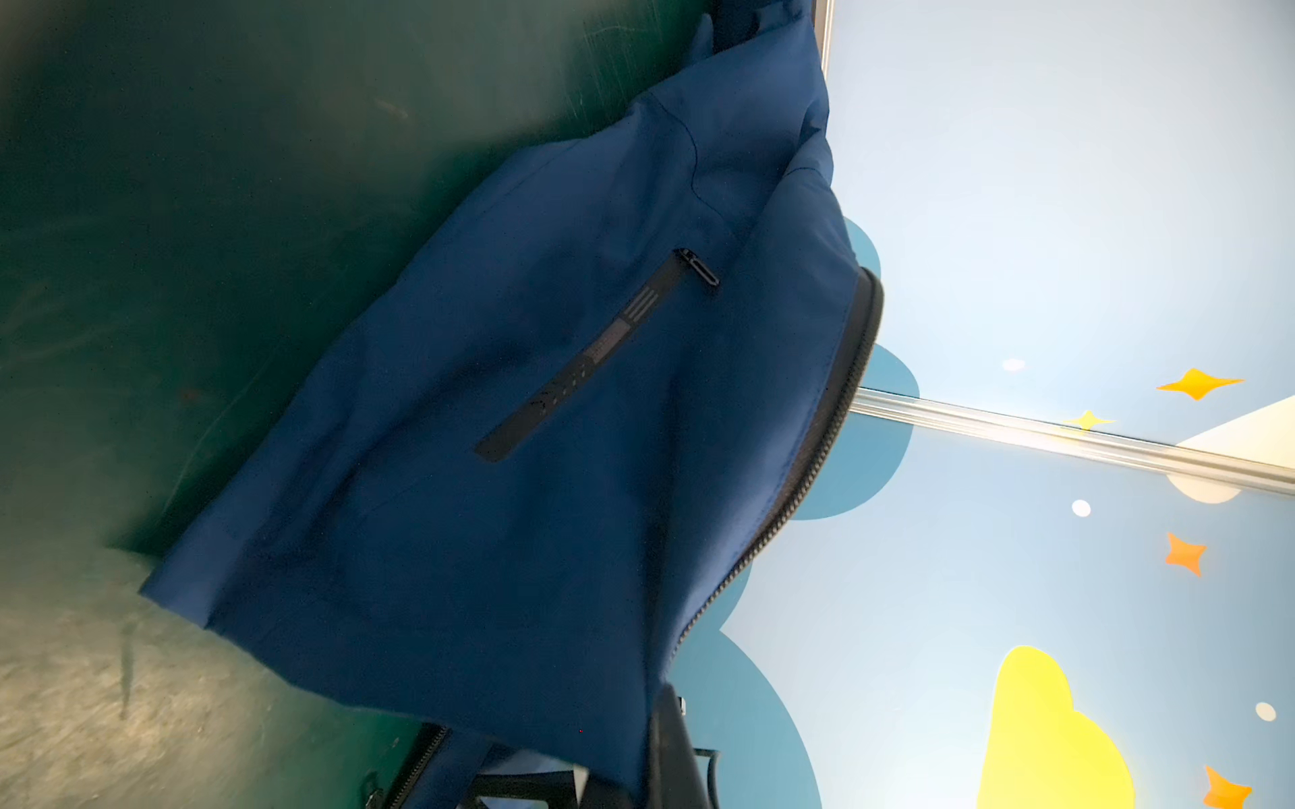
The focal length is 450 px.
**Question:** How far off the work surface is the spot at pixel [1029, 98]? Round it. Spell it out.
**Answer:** twenty-five centimetres

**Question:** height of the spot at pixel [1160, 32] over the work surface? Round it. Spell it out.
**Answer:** thirty-one centimetres

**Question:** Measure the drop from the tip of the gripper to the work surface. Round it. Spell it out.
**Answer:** thirteen centimetres

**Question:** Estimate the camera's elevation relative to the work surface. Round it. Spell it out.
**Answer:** sixteen centimetres

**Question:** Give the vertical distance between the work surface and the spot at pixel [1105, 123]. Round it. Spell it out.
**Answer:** thirty-one centimetres

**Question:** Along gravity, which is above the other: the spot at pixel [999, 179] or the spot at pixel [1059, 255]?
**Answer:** the spot at pixel [1059, 255]

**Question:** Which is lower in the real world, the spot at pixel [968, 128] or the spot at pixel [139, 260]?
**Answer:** the spot at pixel [139, 260]

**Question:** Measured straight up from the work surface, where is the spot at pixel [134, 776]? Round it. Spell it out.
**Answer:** zero centimetres

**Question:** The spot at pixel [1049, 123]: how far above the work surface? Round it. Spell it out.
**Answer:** twenty-seven centimetres

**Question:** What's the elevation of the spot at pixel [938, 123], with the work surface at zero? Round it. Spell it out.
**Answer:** nineteen centimetres

